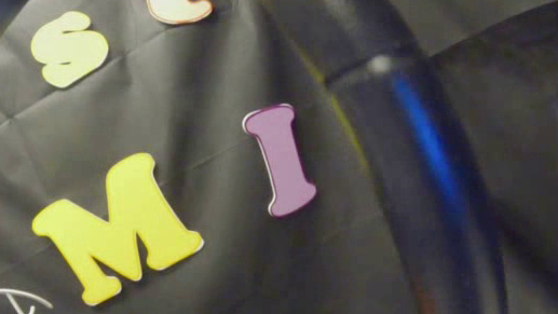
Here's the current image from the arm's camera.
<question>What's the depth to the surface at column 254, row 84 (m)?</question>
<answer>0.842m</answer>
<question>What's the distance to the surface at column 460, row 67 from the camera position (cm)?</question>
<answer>56.4cm</answer>
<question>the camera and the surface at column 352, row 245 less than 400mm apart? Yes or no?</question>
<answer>no</answer>
